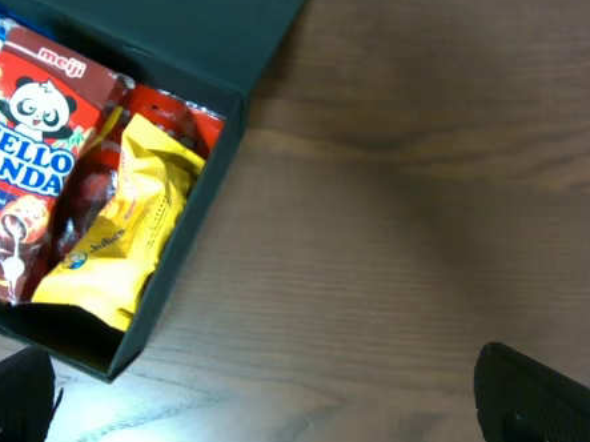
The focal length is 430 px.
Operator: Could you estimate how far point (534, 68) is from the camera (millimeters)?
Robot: About 374 mm.
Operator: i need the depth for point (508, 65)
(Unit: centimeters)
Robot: About 37.0 cm.
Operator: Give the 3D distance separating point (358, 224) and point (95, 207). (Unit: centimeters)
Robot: About 18.9 cm.
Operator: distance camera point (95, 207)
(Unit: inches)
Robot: About 10.1 in.
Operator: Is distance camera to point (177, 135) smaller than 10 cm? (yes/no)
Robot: No.
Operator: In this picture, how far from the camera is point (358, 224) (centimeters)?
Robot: About 33.6 cm.
